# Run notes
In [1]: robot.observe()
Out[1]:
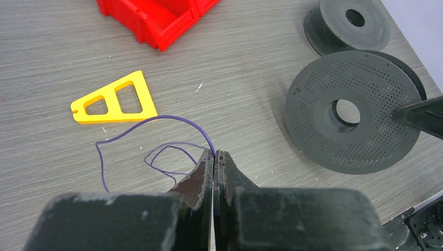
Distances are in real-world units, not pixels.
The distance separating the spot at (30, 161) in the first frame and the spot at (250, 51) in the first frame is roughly 449 millimetres.
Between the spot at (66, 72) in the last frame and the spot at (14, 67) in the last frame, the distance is 76 millimetres.
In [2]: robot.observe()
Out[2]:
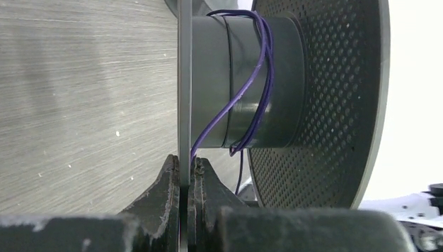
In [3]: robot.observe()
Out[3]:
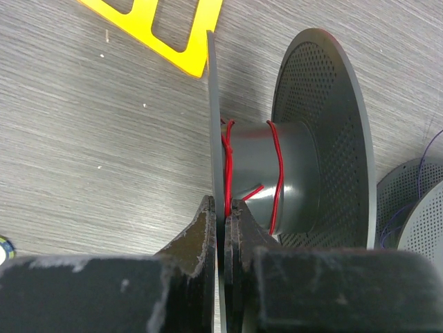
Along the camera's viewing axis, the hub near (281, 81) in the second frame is 169 millimetres out.
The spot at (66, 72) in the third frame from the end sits 391 millimetres from the camera.
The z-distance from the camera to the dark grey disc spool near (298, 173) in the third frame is 179 millimetres.
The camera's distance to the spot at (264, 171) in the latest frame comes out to 178 millimetres.
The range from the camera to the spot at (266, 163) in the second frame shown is 215 millimetres.
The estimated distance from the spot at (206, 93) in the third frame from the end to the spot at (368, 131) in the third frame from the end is 283 millimetres.
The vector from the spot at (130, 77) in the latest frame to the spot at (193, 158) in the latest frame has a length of 97 millimetres.
